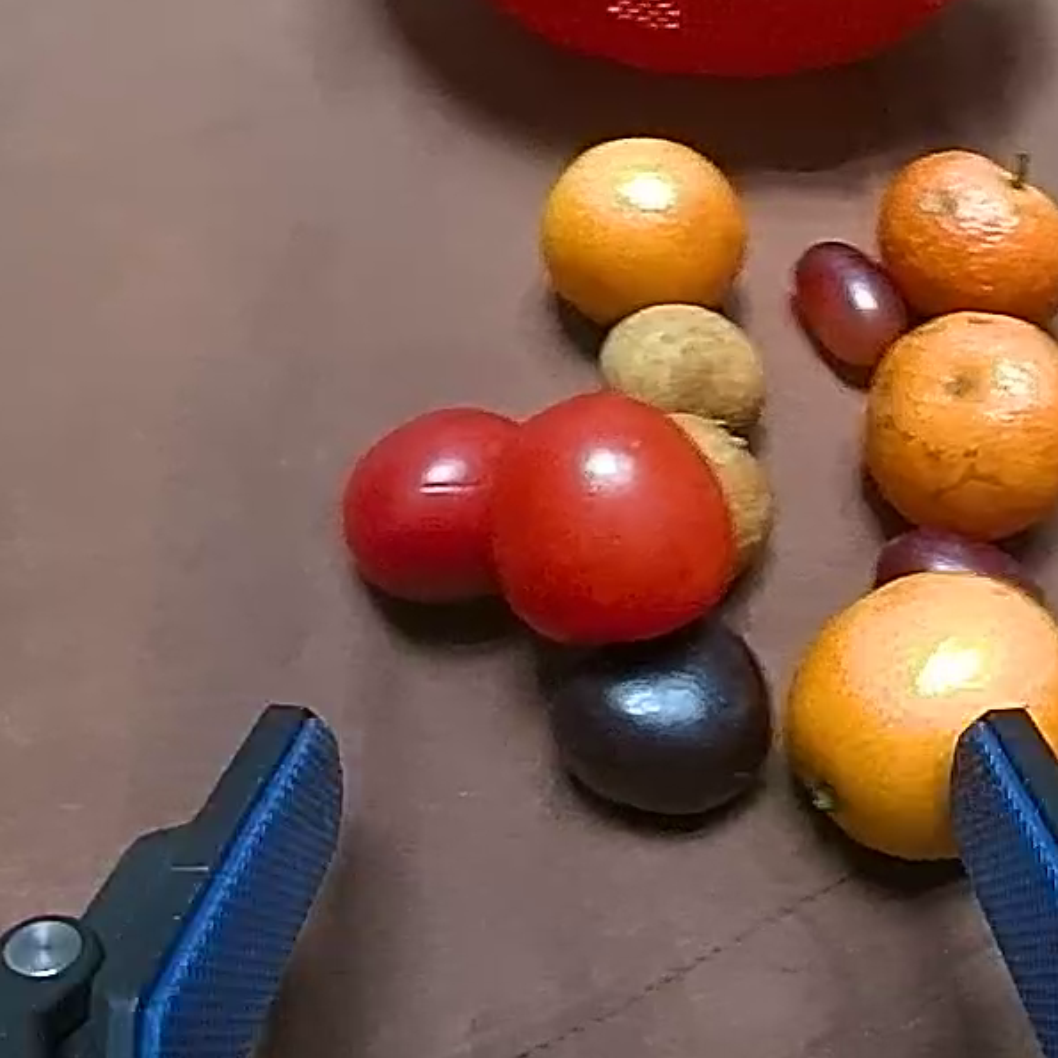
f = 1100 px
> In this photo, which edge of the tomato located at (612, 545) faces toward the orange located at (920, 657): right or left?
right
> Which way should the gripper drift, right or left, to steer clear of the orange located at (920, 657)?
left
